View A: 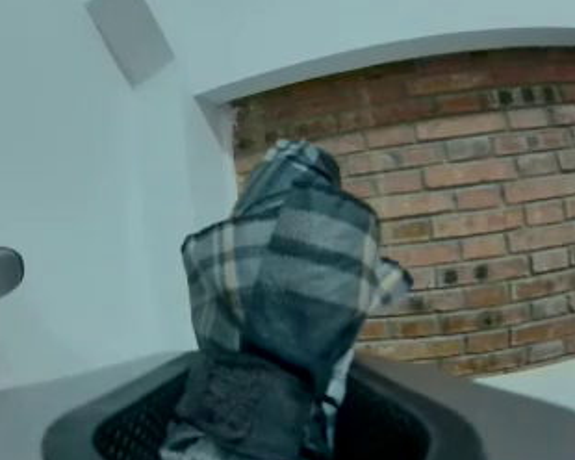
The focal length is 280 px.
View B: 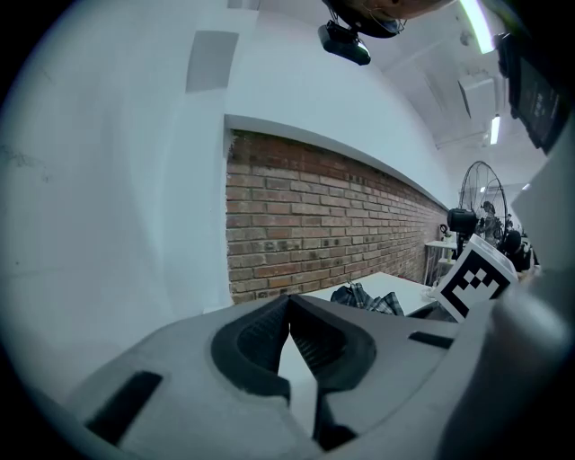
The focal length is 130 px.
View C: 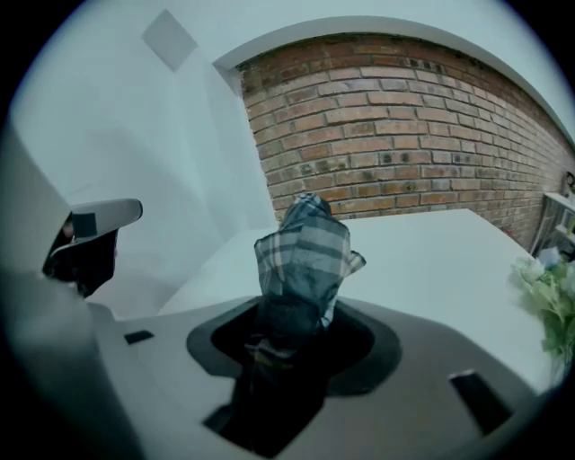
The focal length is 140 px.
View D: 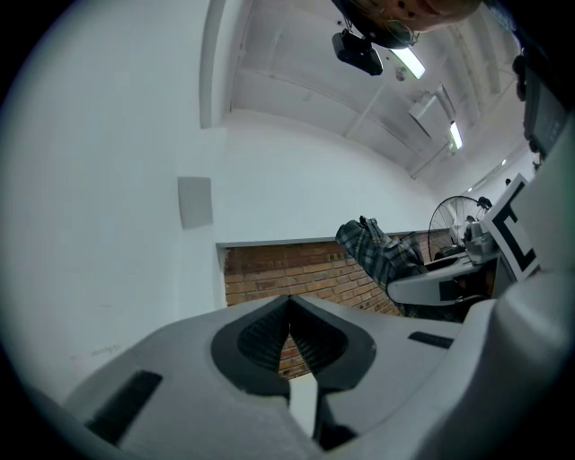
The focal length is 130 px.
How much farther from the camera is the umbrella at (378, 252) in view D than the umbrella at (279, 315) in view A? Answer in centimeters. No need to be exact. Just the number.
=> 7
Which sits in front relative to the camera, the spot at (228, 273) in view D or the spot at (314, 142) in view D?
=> spot at (228, 273) in view D
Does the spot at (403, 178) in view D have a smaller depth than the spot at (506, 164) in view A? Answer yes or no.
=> No
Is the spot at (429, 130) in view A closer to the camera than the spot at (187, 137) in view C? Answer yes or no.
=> No
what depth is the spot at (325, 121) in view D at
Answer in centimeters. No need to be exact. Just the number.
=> 164
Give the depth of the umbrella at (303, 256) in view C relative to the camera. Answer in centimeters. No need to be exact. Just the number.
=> 7
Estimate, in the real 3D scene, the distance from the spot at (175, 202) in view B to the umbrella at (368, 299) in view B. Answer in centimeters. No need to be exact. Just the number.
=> 49
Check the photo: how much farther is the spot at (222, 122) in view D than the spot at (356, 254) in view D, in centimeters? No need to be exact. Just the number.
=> 90
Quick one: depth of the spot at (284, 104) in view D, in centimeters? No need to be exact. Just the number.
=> 136
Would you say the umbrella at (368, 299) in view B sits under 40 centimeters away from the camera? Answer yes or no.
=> Yes
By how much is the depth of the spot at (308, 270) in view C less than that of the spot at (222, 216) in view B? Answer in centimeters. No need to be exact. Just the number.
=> 45
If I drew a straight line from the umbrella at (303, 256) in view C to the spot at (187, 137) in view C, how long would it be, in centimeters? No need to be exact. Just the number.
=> 58
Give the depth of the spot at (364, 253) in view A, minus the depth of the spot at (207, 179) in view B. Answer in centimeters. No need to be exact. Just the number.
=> -25
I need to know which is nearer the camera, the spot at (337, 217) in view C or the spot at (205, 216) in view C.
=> spot at (205, 216) in view C
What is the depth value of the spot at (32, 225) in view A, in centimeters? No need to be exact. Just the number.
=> 36
